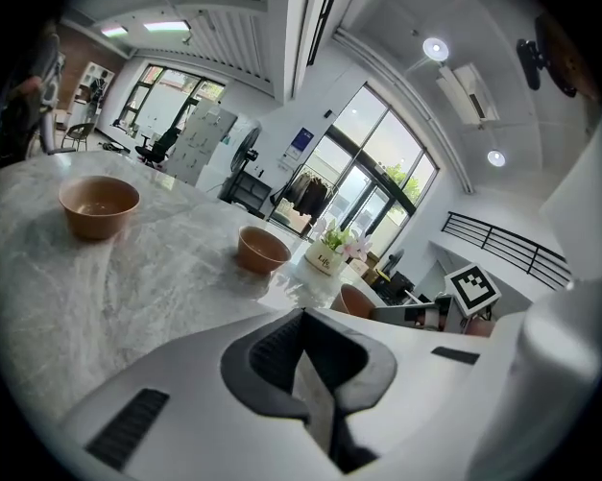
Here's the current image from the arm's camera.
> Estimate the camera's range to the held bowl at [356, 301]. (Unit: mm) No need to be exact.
230 mm
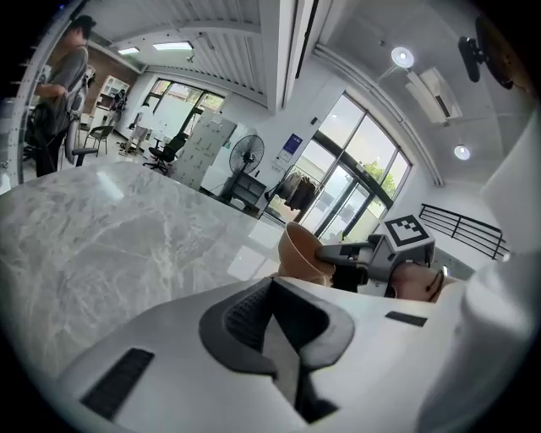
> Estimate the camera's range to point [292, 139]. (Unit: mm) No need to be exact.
2805 mm
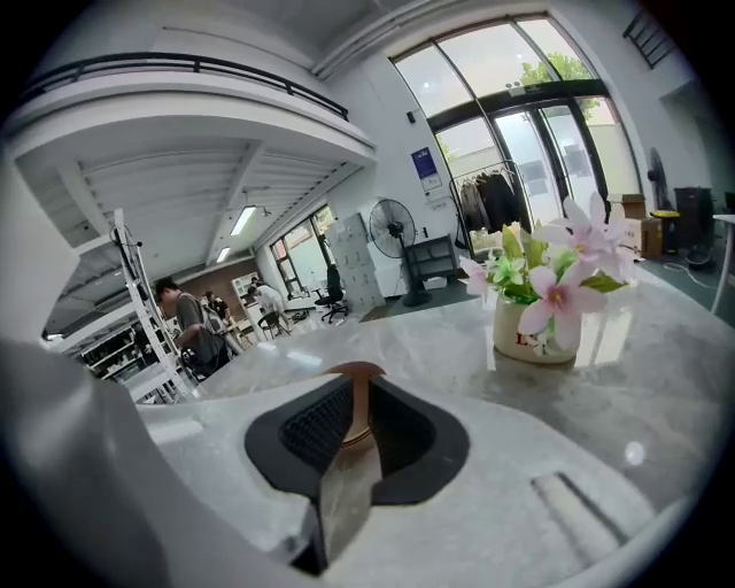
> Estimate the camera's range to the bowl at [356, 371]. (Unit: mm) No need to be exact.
224 mm
